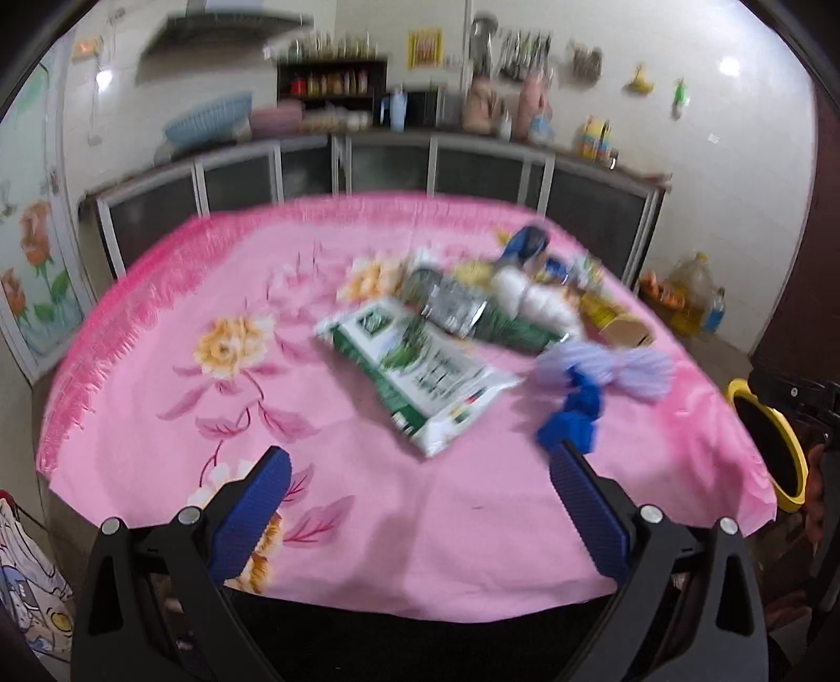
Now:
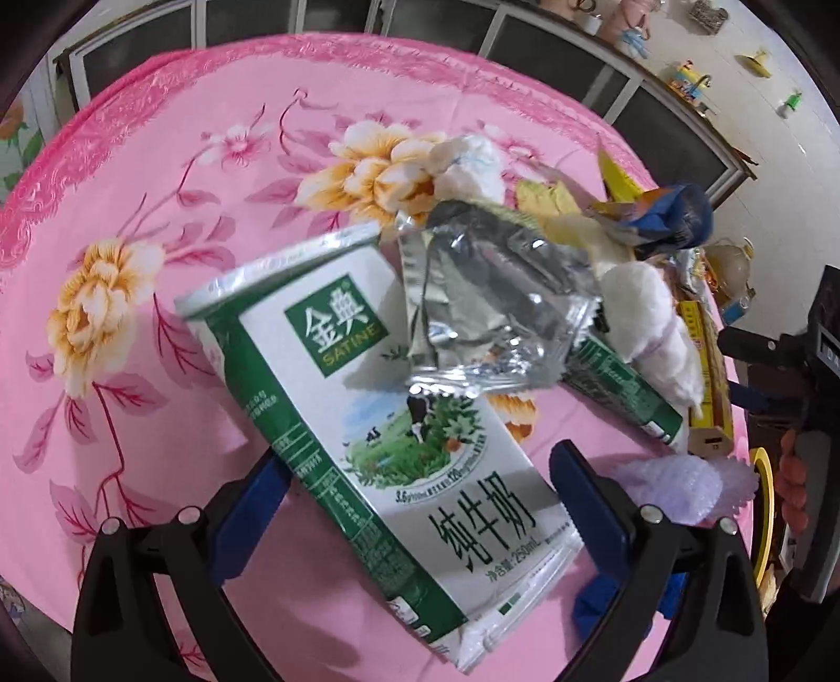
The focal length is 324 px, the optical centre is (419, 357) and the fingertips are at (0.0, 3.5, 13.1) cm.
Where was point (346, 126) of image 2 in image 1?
[352, 260]
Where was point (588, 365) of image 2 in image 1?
[492, 326]
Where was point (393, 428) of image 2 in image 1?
[397, 349]
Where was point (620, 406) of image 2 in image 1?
[521, 341]
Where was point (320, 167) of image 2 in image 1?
[344, 283]
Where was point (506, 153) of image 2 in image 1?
[446, 256]
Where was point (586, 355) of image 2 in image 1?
[489, 322]
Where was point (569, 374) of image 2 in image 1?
[492, 337]
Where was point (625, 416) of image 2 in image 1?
[532, 347]
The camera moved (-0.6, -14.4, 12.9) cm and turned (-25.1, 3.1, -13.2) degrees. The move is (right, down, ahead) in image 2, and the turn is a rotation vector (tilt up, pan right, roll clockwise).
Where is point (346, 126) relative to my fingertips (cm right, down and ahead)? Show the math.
In image 1: (352, 260)
Lens distortion: too large to triangulate
Depth ≈ 20.1 cm
Right of the camera ≈ -5.7 cm
Down from the camera ≈ -18.1 cm
From the fingertips = (right, down, depth) - fingertips = (-5.7, -18.1, 20.1) - (0.0, 3.5, 13.1) = (-5.7, -21.6, 7.0) cm
Would the fingertips close on that exact spot? no
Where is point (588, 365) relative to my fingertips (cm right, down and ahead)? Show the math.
In image 1: (492, 326)
Lens distortion: large, but it mostly cancels out here
Corrected for the turn = (492, 326) rotated by (25.1, -3.1, 13.2) degrees = (506, 188)
Disparity in y = 188 - 365 = -177 px
Pixels from centre = 188 - 357 = -169 px
Depth = (focal length × move down - pixels from centre × move ahead) / disparity = (324 × (-14.4) - (-169) × 12.9) / (-177) = (-4665.6 - (-2180.1)) / (-177) = -2485.5 / (-177) = 14.0 cm
Right of the camera ≈ 8.1 cm
Down from the camera ≈ 0.4 cm
From the fingertips = (right, down, depth) - fingertips = (8.1, 0.4, 14.0) - (0.0, 3.5, 13.1) = (8.1, -3.1, 0.9) cm
Would the fingertips close on that exact spot? no
